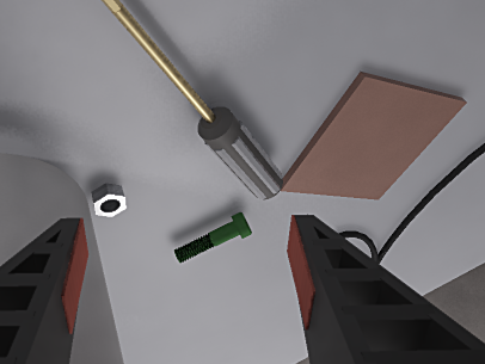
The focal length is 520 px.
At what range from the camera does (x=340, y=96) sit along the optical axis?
22.7 cm

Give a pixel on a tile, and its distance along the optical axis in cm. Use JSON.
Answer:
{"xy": [370, 138], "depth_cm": 25.1}

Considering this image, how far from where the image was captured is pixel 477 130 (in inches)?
11.28

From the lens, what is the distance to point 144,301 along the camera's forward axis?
11.56 inches

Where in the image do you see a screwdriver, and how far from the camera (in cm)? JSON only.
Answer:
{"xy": [213, 121], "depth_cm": 19.5}

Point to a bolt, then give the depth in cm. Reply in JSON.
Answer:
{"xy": [215, 238], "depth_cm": 25.7}

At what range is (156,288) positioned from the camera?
11.35 inches

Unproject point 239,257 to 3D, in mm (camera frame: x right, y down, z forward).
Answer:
(-2, 42, 295)

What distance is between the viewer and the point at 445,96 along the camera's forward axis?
248mm

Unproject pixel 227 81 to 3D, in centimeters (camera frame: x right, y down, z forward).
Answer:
(-0.6, -3.8, 19.7)

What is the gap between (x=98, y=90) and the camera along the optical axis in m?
0.178

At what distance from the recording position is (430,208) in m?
0.333

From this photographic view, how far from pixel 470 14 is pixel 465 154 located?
10.1 cm

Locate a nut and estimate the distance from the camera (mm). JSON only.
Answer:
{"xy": [109, 204], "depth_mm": 220}

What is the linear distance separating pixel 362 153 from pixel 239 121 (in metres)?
0.080

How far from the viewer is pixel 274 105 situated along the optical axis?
0.216 meters
